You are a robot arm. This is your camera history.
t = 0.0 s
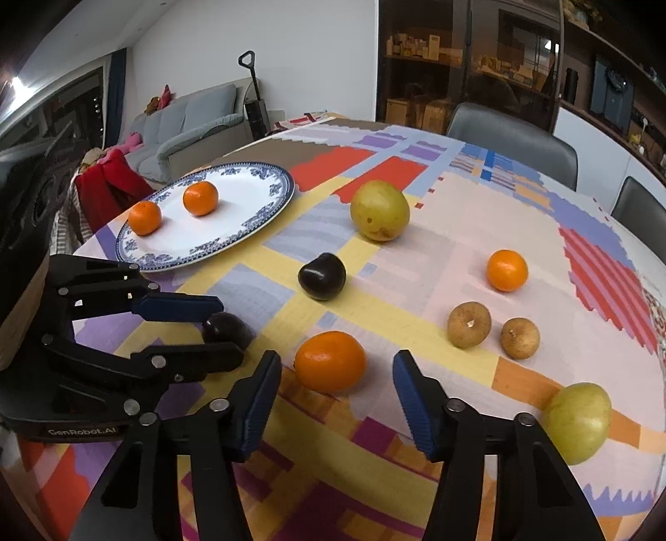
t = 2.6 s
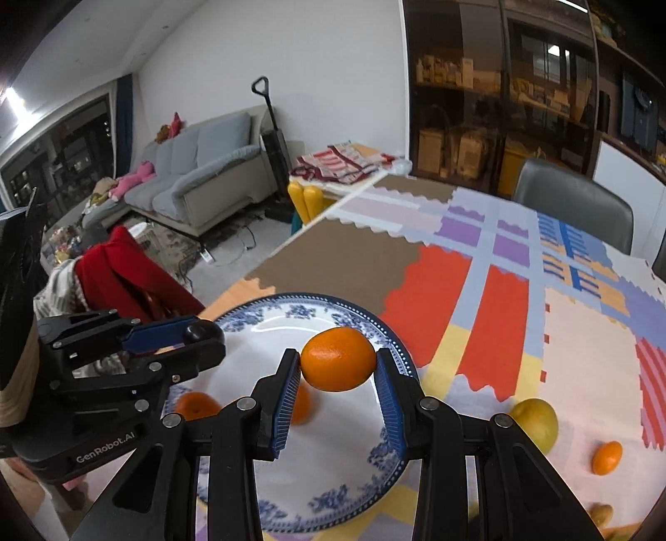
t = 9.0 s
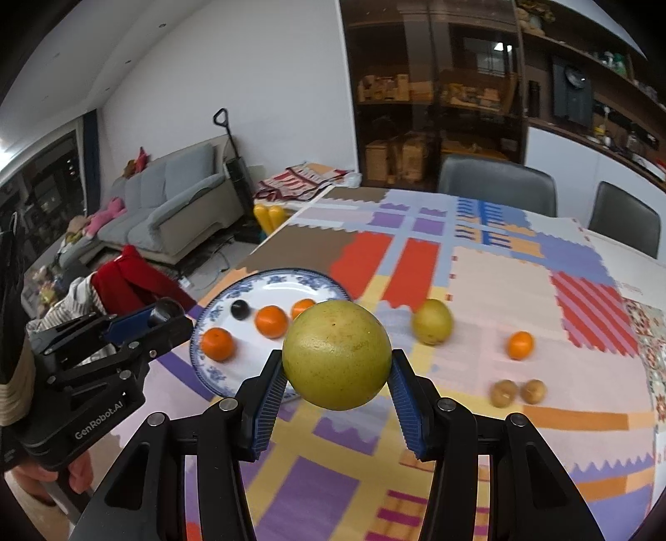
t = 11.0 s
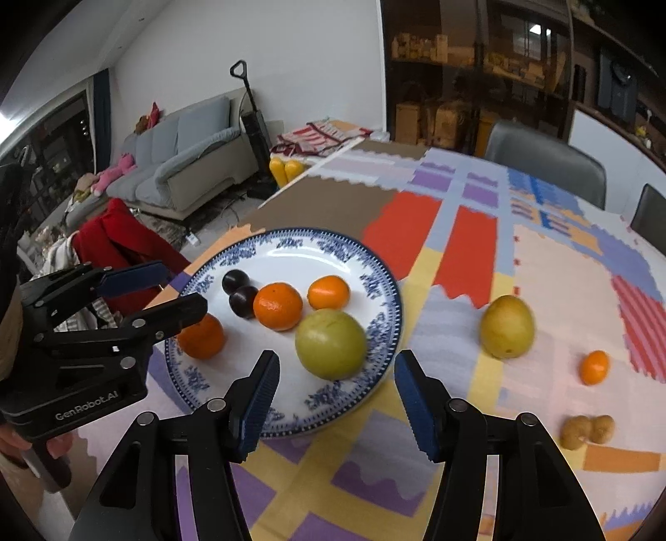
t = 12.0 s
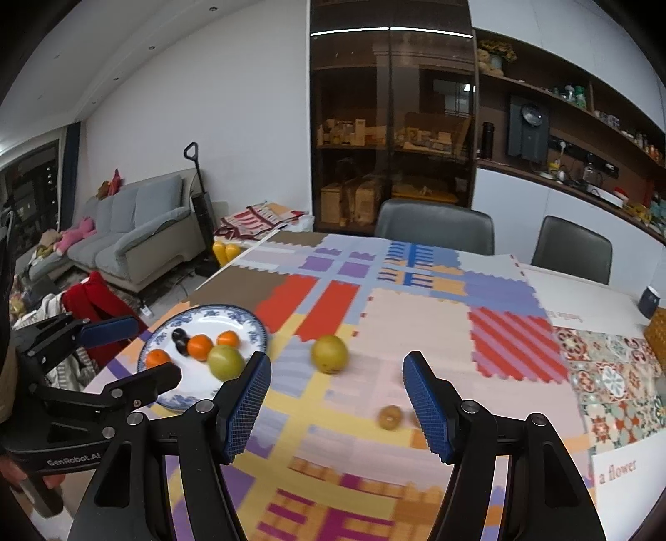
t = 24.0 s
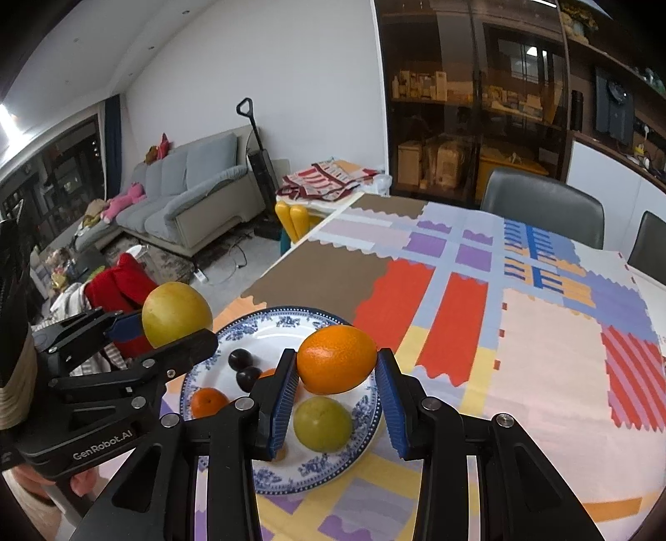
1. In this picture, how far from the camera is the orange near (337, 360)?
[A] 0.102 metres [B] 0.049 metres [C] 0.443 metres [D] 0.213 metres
A
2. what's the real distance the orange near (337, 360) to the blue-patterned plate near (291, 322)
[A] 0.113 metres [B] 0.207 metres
B
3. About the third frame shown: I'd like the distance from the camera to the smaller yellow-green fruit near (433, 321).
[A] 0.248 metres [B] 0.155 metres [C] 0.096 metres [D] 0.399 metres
A
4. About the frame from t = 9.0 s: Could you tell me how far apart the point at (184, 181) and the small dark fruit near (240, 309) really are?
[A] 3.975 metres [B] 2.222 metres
B
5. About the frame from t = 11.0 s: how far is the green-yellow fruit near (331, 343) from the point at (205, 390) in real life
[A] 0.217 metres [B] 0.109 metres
B
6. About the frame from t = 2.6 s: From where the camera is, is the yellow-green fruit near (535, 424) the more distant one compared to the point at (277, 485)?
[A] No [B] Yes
A
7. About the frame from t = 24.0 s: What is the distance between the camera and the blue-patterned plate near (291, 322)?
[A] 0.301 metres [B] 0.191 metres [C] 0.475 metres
A
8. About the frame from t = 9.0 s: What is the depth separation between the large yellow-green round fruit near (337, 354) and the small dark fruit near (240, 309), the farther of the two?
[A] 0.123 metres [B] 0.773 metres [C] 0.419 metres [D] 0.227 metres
D
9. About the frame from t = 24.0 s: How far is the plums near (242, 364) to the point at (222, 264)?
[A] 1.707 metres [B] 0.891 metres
A
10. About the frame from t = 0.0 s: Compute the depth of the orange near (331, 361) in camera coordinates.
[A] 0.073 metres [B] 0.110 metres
B
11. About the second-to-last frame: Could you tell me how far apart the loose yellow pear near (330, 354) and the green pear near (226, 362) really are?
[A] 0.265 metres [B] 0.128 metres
B
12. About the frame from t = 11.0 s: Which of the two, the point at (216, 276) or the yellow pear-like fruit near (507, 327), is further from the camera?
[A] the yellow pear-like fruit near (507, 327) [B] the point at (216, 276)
B
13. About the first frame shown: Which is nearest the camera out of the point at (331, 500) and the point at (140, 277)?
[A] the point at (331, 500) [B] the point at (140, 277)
A
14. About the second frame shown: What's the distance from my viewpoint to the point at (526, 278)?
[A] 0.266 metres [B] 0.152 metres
A
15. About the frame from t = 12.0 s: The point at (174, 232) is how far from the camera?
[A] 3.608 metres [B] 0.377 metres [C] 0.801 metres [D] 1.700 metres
D
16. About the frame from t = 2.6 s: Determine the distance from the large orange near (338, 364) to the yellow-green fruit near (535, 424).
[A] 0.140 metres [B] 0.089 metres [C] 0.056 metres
A
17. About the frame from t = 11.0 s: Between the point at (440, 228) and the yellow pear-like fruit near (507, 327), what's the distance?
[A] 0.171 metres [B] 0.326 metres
A
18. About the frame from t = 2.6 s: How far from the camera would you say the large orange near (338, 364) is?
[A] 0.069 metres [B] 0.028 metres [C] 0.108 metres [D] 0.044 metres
C
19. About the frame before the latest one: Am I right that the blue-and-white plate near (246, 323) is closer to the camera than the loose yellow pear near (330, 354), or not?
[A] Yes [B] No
B
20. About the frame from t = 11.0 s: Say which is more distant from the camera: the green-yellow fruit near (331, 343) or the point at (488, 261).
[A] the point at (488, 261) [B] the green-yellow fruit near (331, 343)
A
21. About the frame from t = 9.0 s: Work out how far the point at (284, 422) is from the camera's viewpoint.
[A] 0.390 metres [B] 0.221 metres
B
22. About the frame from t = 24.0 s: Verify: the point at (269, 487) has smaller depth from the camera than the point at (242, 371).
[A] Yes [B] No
A
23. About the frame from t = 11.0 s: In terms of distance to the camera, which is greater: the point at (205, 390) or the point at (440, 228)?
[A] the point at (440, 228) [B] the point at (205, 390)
A
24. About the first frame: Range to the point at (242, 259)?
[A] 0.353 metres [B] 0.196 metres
B
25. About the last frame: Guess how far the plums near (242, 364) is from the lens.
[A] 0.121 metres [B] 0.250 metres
B
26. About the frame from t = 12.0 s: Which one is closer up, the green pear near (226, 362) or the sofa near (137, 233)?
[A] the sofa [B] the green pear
B
